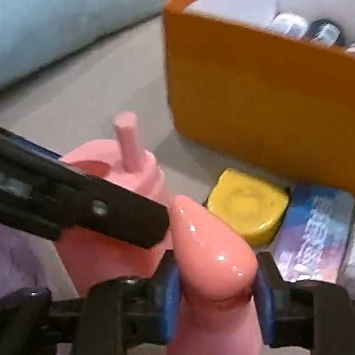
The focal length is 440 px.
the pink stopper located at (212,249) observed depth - 12.2 centimeters.
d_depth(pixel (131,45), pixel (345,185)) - 19.2 centimeters.
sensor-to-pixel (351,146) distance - 26.8 centimeters.
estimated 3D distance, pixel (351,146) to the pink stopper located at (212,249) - 18.3 centimeters.
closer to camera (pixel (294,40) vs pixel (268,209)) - Pixel (294,40).
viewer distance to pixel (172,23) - 29.0 centimeters.
